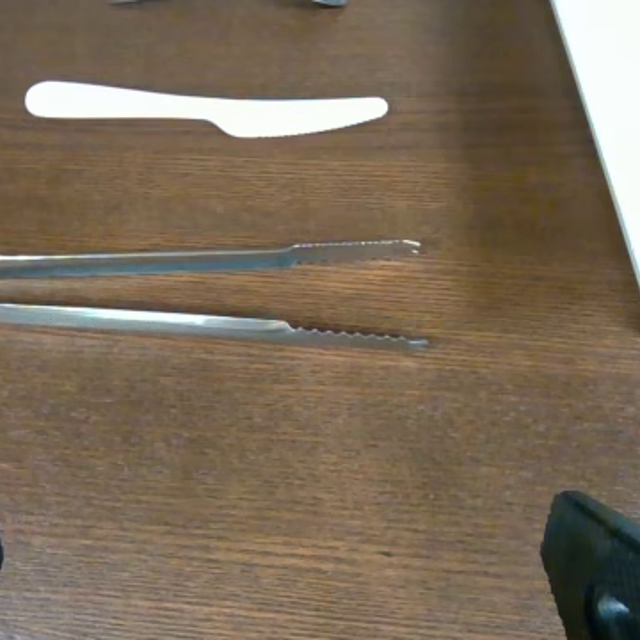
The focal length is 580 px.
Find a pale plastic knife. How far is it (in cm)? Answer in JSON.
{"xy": [251, 118], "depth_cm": 26.7}
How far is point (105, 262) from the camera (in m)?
0.238
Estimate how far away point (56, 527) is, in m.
0.193
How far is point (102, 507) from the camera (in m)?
0.194
